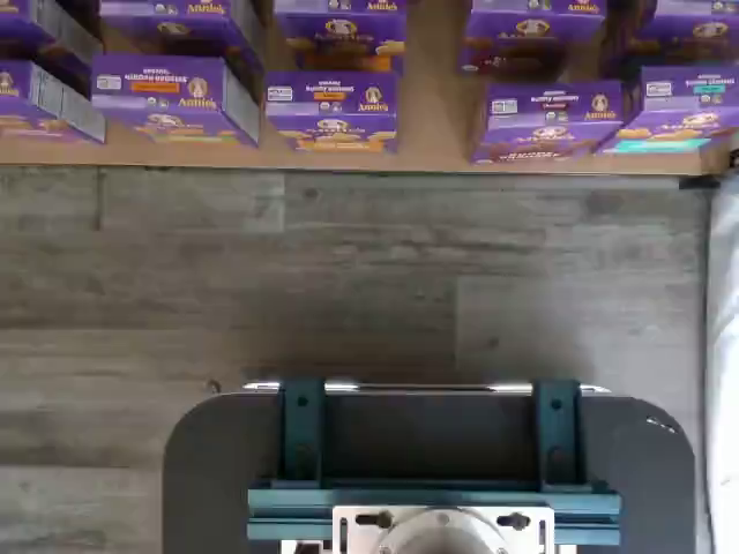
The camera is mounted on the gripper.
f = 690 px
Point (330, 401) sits 26.4 in from the camera.
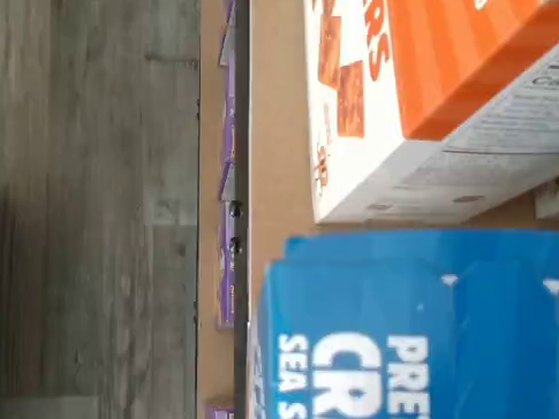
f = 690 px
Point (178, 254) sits 40.9 in from the camera.
